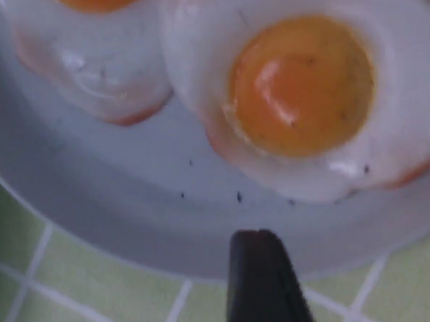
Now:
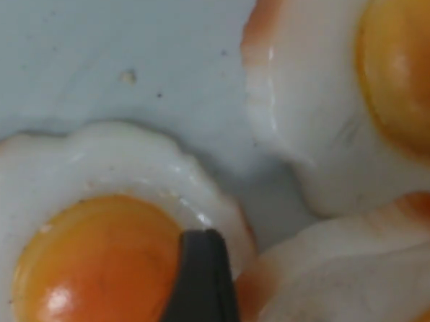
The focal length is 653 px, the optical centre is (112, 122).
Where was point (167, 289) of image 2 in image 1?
out of view
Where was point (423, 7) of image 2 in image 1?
out of view
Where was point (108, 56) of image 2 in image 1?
out of view
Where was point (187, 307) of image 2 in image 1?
on the gripper
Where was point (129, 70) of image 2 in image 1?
out of view
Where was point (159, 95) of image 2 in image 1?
out of view
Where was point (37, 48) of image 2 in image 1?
out of view
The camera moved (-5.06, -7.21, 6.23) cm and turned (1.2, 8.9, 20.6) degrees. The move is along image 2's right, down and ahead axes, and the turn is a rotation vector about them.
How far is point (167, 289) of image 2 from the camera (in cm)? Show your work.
Match in image 1: out of view, so can't triangulate
Depth: about 12.6 cm
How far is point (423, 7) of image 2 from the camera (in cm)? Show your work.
Match in image 1: out of view, so can't triangulate
Depth: about 12.3 cm
